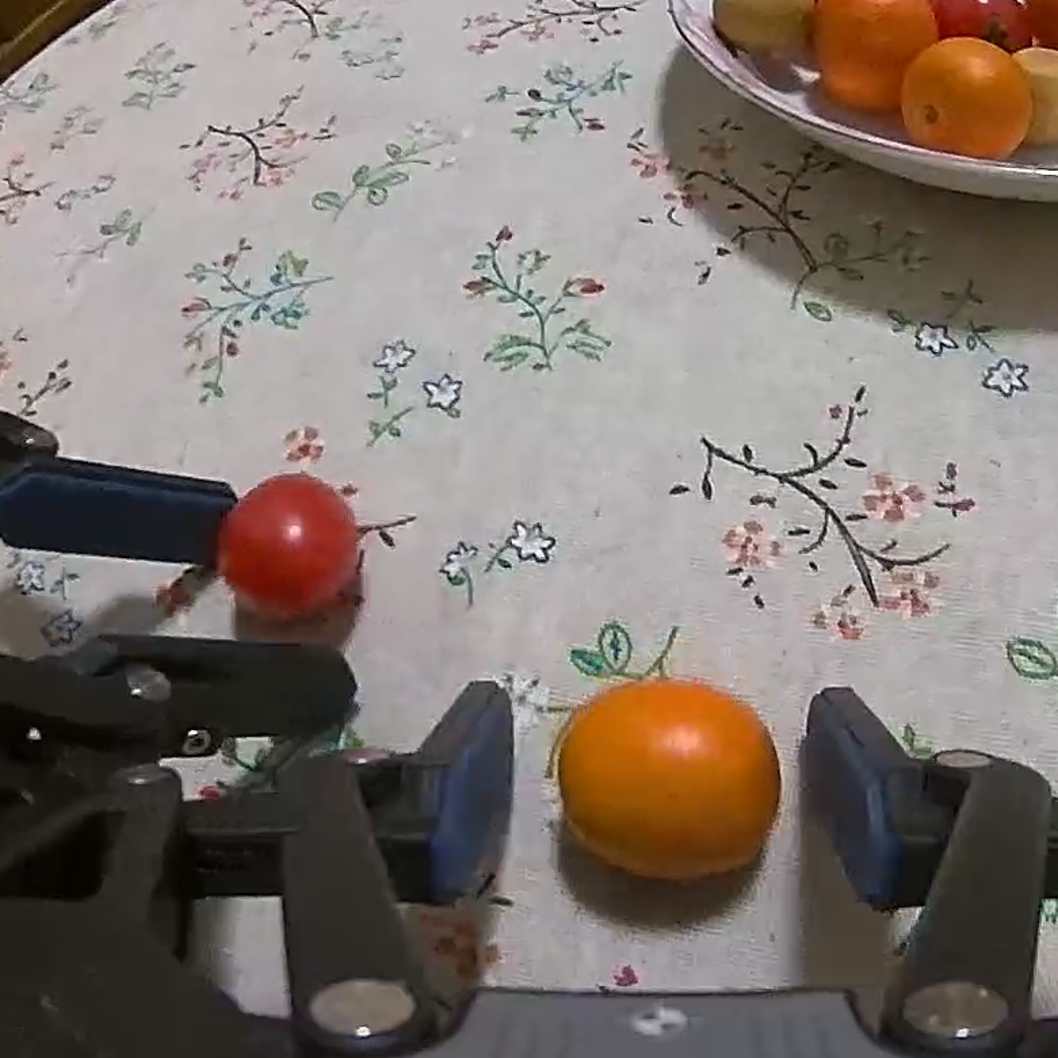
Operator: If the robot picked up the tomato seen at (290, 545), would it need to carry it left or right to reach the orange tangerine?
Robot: right
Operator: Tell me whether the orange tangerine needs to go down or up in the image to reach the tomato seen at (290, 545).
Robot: up
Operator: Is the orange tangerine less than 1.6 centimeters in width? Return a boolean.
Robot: False
